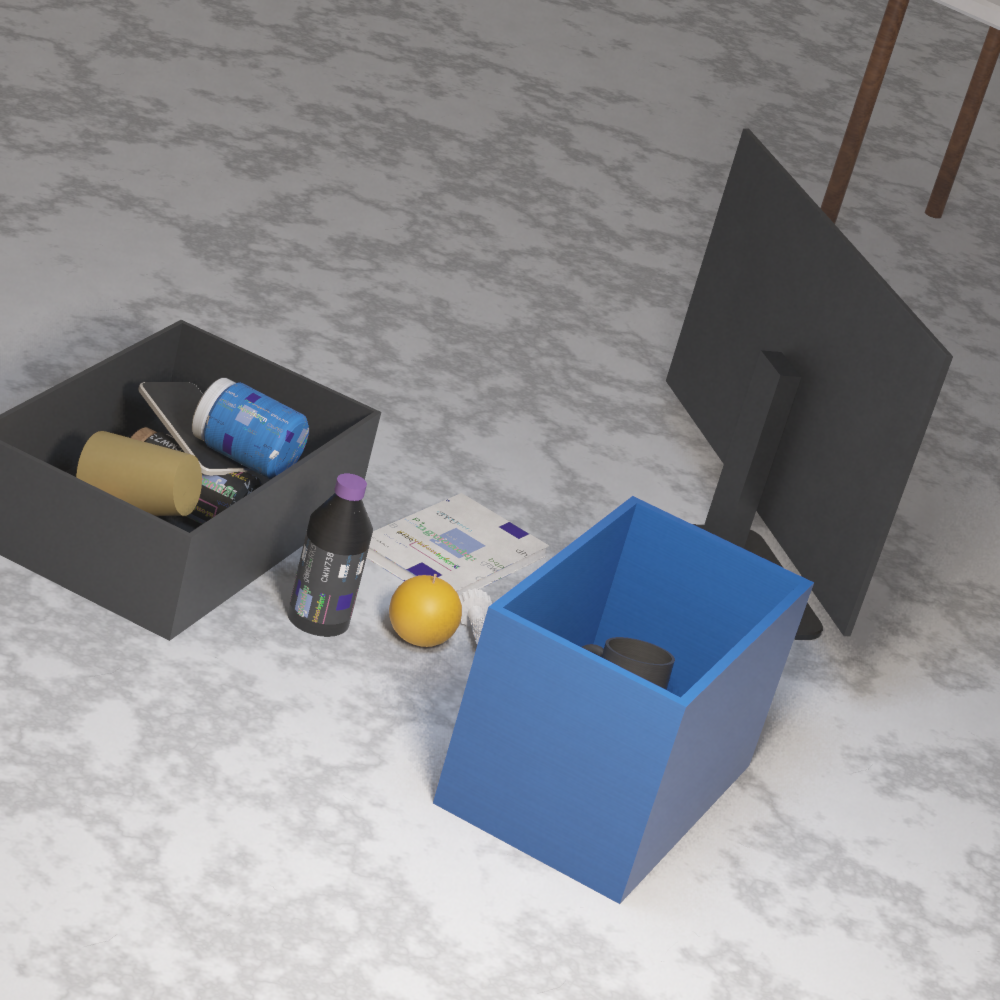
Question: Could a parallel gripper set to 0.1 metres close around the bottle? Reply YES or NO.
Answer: YES

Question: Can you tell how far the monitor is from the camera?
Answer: approximately 2.68 metres

